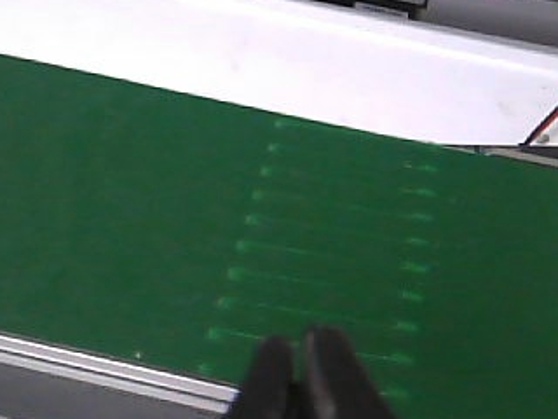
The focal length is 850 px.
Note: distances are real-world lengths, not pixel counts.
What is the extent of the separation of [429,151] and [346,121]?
0.116 meters

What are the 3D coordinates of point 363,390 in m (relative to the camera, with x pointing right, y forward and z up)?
(0.010, 0.097, -0.020)

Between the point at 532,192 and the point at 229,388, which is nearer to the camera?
the point at 229,388

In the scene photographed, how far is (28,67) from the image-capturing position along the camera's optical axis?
42.1 cm

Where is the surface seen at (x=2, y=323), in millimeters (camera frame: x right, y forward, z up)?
(-104, 329, -43)

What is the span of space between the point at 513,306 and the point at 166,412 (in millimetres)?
143

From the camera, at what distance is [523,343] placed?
1.089ft

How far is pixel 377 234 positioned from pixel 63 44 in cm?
27.0

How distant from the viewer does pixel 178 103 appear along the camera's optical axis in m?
0.410

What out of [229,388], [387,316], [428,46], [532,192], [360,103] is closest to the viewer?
[229,388]

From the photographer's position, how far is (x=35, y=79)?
416 mm

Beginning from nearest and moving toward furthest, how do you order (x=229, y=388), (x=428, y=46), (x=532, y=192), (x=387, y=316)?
(x=229, y=388)
(x=387, y=316)
(x=532, y=192)
(x=428, y=46)

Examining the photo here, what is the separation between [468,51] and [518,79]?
38 mm

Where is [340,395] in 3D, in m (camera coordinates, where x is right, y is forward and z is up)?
(0.007, 0.094, -0.020)

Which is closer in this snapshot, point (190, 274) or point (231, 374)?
point (231, 374)

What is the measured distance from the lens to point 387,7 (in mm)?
575

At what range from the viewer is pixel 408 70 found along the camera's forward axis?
53.7 centimetres

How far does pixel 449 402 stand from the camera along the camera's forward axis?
0.315 m

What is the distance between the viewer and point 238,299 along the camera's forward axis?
340 mm

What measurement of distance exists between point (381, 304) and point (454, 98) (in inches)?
8.67

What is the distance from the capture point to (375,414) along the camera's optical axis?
91mm

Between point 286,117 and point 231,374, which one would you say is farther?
point 286,117

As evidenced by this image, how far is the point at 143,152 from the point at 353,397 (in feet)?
1.005
